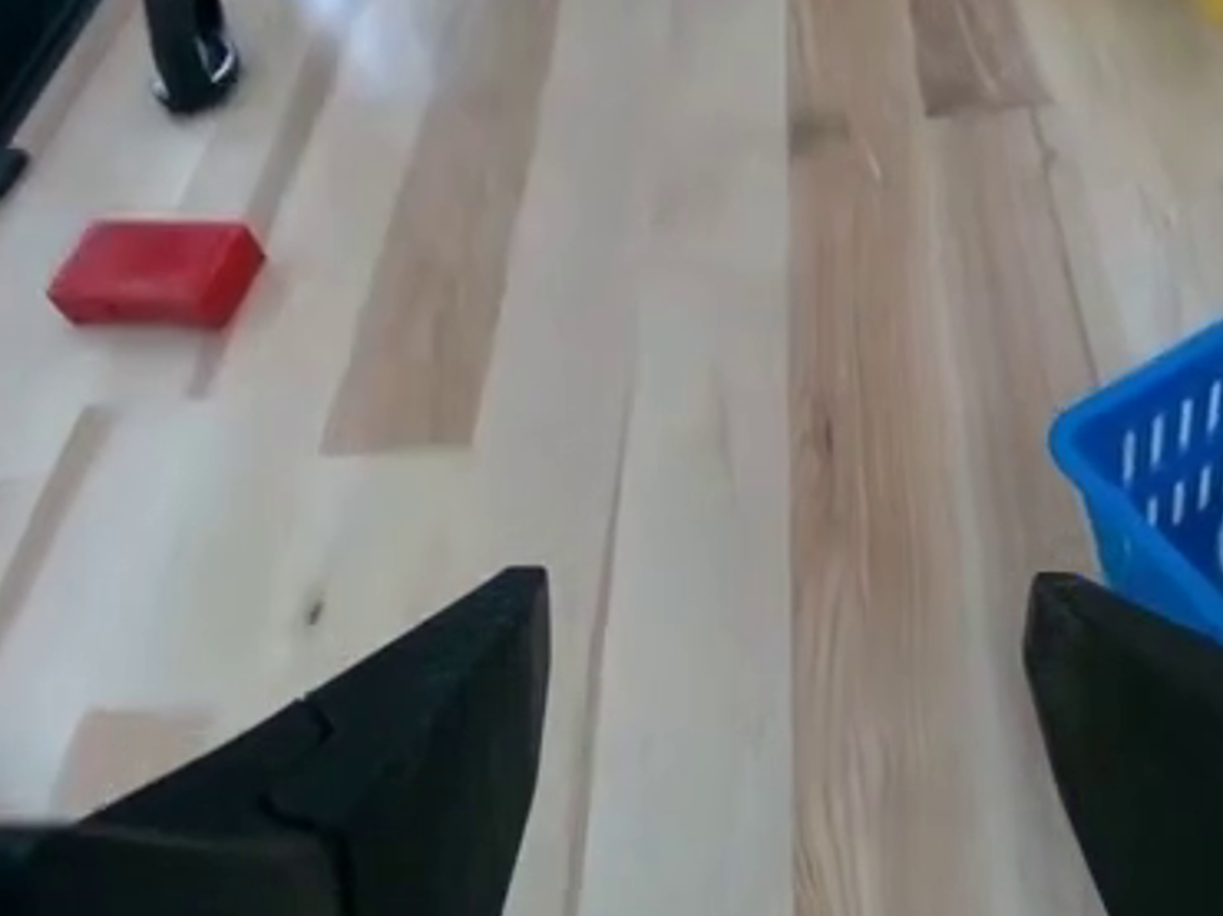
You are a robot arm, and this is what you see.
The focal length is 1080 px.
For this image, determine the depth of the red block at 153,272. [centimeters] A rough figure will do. 34 cm.
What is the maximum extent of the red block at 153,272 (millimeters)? 65 mm.
